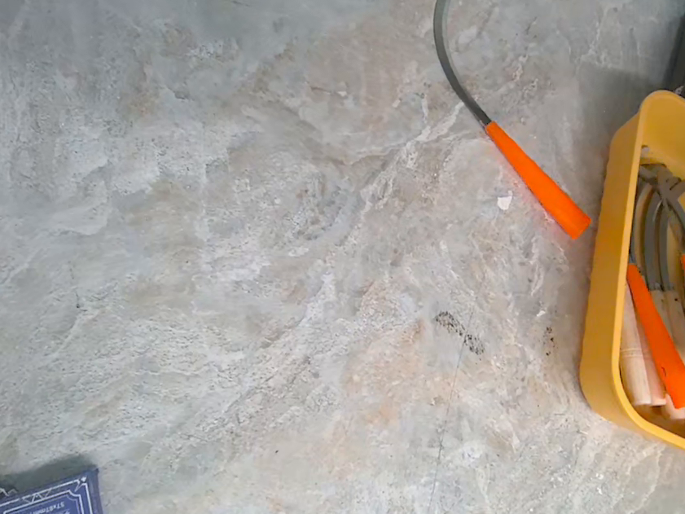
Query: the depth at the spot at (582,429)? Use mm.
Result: 508 mm
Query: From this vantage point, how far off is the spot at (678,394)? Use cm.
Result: 48.8 cm
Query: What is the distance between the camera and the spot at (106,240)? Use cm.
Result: 44.0 cm
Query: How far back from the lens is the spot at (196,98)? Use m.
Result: 0.485 m
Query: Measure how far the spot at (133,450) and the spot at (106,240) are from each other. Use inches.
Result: 5.6 in
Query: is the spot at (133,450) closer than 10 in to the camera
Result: no
